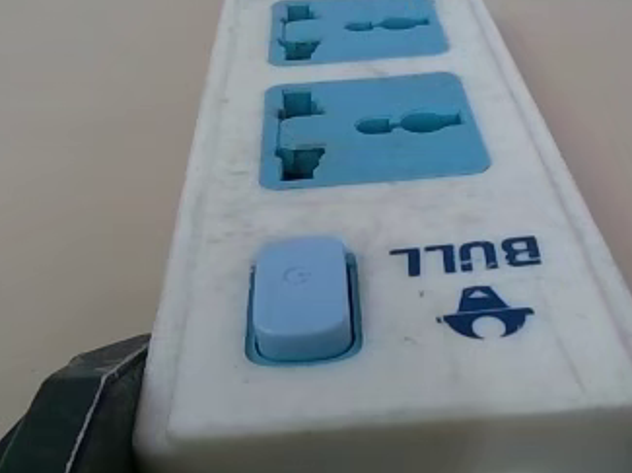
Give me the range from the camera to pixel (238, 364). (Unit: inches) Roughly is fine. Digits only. 3
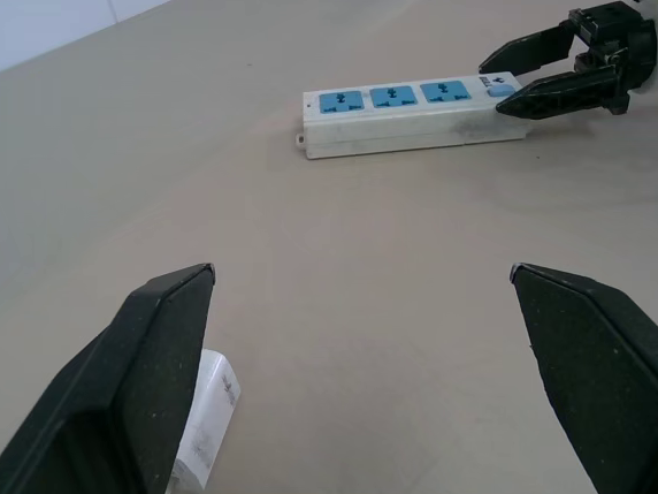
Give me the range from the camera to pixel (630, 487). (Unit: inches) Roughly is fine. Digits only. 3
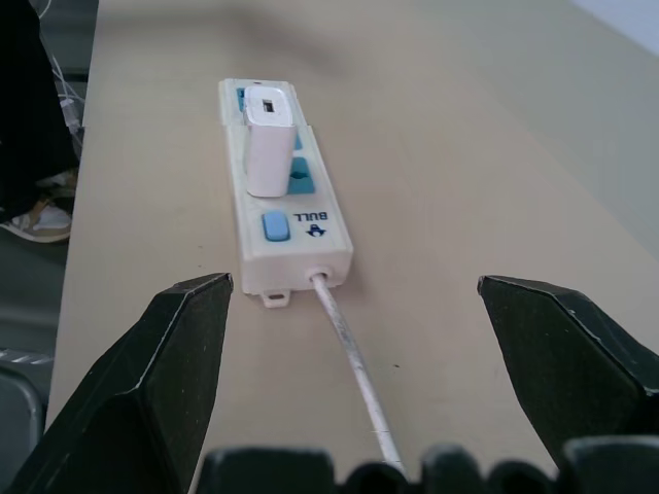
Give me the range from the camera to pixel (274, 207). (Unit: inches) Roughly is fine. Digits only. 9
